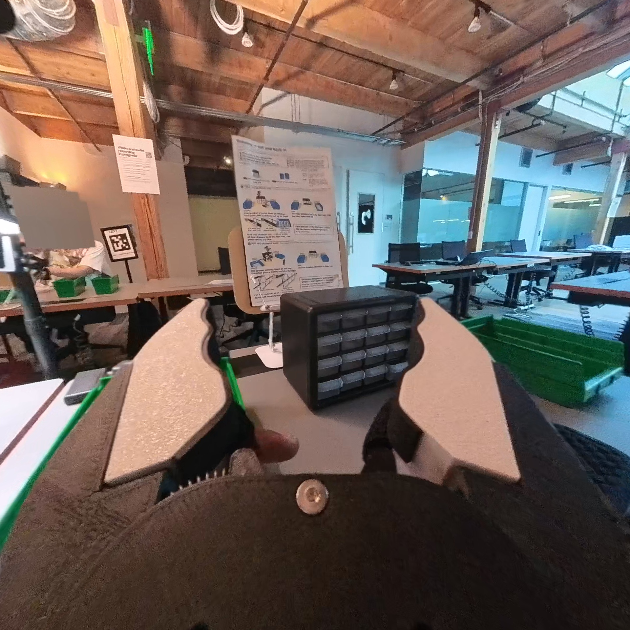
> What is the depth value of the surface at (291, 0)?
Around 254.3cm.
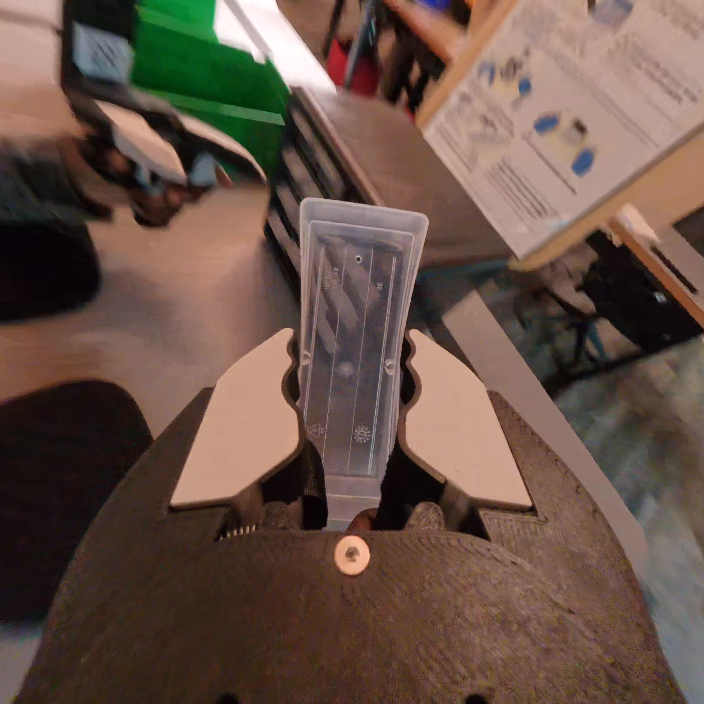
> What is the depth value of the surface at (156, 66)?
Around 49.8cm.
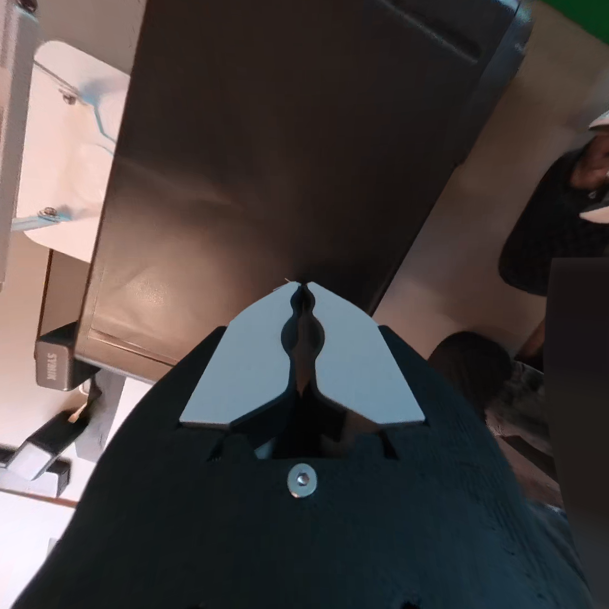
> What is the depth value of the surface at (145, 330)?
Around 15.3cm.
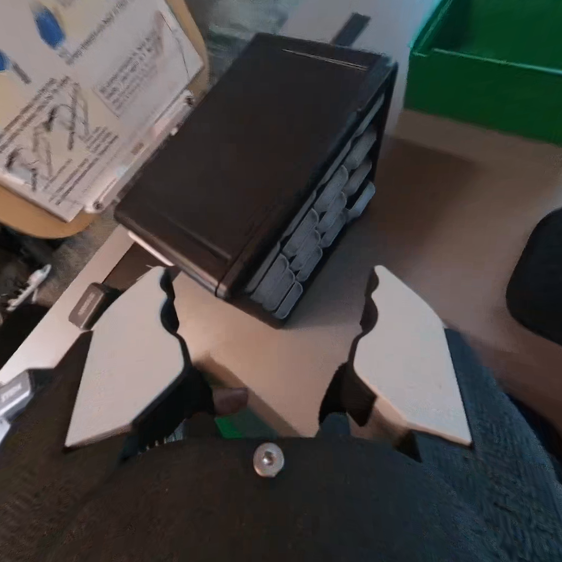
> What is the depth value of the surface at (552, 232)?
Around 35.0cm.
